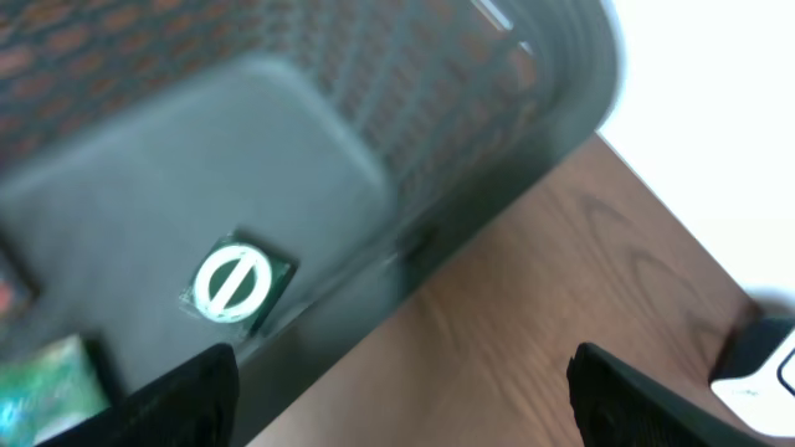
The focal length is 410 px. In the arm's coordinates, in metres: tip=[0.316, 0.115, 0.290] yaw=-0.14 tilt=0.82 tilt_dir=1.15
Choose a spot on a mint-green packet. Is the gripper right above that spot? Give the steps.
Mint-green packet: at (51, 390)
Spot straight below the gripper: (308, 360)
Offset right in the picture ≈ -0.166 m
Offset up in the picture ≈ -0.019 m
Picture right, in the arm's axes = (cos(yaw), sin(yaw)) = (cos(-0.14), sin(-0.14)) = (0.990, -0.140)
Picture up, in the arm's axes = (-sin(yaw), cos(yaw)) = (0.140, 0.990)
Move = offset right × picture right + offset up × picture up = -0.166 × (0.990, -0.140) + (-0.019) × (0.140, 0.990) = (-0.167, 0.004) m
Target = tip + move = (0.316, 0.115) + (-0.167, 0.004) = (0.149, 0.119) m
Length of the move = √((-0.167)² + 0.004²) = 0.167 m
Lined up (within 0.02 m)? 0.167 ≥ 0.02, so no
